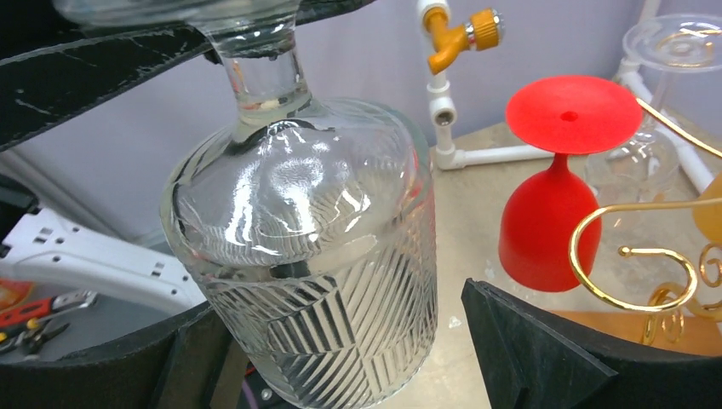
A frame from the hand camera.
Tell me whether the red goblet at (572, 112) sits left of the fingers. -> No.
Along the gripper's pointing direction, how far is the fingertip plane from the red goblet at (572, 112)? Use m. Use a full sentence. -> Projected onto the approach axis, the distance from the fingertips to the red goblet at (572, 112) comes to 0.119 metres.
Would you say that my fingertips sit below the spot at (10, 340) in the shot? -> No.
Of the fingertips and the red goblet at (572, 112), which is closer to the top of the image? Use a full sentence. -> The red goblet at (572, 112) is nearer the top of the image than the fingertips.
